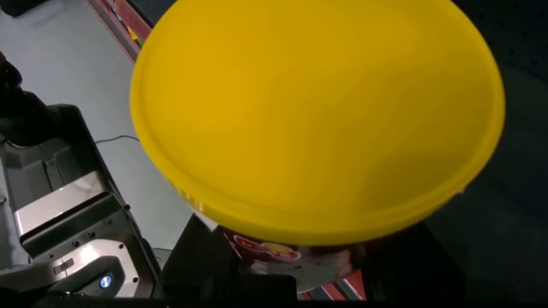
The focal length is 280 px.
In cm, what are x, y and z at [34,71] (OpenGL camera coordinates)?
(-151.1, 52.8, -180.2)

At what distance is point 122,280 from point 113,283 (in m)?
0.014

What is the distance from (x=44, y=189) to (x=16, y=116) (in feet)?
0.424

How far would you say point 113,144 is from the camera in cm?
147.3

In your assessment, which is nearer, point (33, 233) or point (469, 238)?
point (469, 238)

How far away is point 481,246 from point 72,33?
2.448 m

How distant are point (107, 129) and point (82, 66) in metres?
0.577

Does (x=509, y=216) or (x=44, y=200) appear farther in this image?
(x=44, y=200)

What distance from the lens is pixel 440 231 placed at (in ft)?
0.794

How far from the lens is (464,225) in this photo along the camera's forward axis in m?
0.241

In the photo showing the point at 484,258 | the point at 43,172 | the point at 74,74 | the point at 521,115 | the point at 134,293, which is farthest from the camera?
the point at 74,74

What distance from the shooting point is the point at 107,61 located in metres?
1.724

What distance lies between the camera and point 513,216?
0.784 feet

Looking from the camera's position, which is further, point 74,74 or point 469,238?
point 74,74

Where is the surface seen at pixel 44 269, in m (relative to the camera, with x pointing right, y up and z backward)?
(-0.330, -0.169, -0.410)

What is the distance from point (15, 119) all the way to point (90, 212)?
0.203 meters

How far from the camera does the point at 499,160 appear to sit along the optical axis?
26.5 centimetres

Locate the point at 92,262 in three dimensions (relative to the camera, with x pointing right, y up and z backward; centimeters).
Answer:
(-26.4, -16.0, -41.6)

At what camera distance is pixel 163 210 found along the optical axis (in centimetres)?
127.0

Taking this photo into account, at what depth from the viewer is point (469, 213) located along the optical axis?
0.245 meters

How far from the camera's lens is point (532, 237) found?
0.753ft

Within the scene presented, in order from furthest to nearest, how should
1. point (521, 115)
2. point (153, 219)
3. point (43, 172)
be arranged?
point (153, 219) > point (43, 172) > point (521, 115)

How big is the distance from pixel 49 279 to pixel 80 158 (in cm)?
20.1
